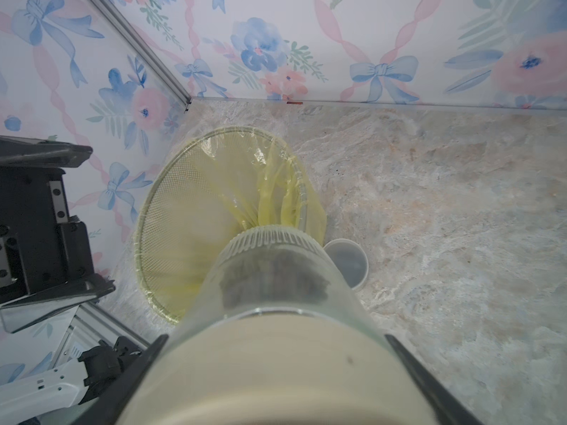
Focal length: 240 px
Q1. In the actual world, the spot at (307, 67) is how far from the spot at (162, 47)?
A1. approximately 44.4 cm

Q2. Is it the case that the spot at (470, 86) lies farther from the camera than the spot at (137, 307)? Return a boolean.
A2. false

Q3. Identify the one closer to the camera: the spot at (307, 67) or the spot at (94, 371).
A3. the spot at (94, 371)

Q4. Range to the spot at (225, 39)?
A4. approximately 60.8 cm

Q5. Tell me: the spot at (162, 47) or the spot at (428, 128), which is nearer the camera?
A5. the spot at (428, 128)

